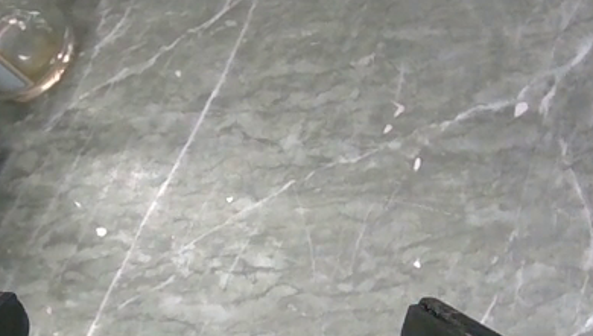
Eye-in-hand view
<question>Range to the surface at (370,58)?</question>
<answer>18.8 in</answer>
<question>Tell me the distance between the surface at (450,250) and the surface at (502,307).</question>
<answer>1.8 in</answer>
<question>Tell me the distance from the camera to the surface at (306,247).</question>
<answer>17.4 in</answer>
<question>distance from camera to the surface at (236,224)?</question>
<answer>17.9 in</answer>
